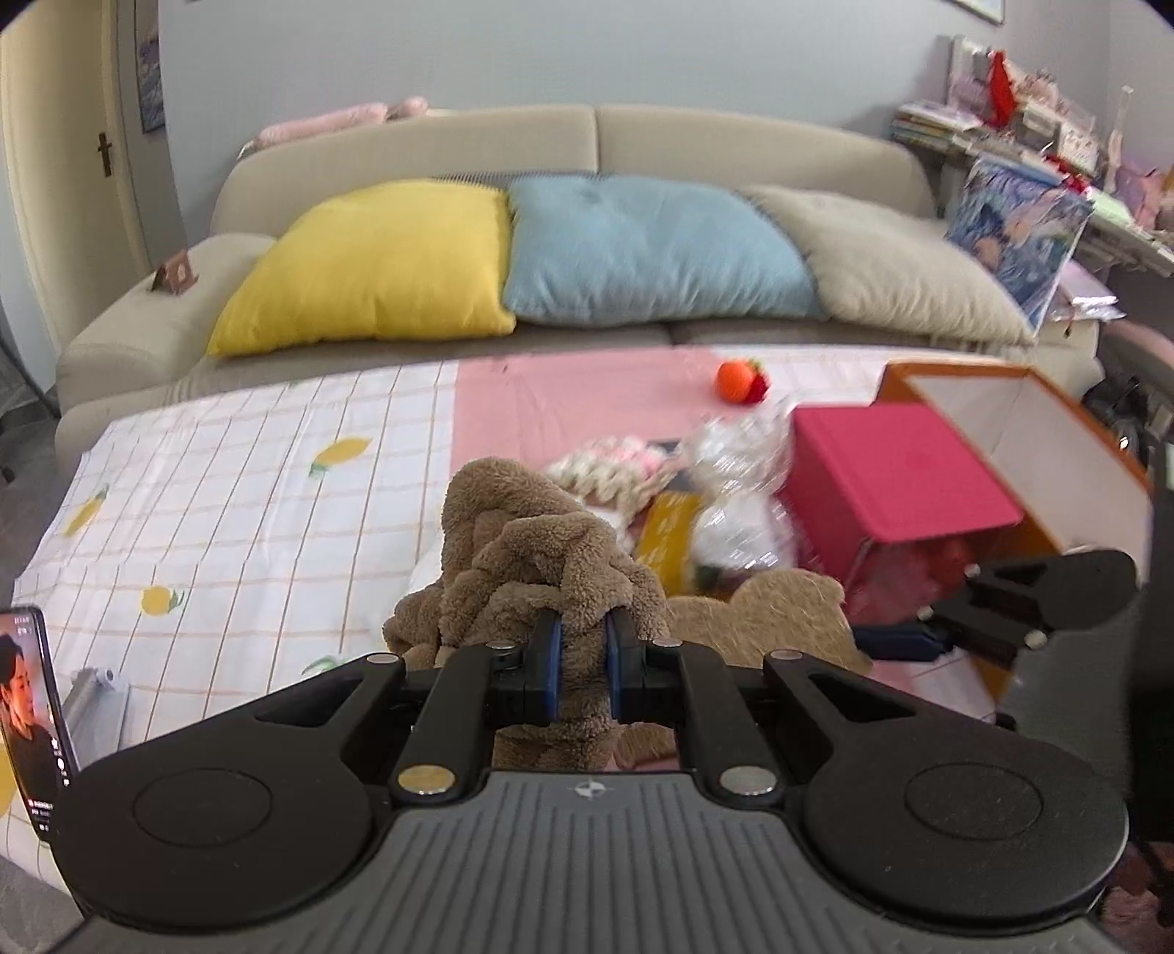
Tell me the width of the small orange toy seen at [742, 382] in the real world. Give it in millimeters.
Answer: 54 millimetres
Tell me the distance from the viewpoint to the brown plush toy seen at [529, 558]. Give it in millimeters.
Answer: 160 millimetres
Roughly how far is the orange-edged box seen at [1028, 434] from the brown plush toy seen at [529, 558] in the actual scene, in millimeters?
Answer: 530 millimetres
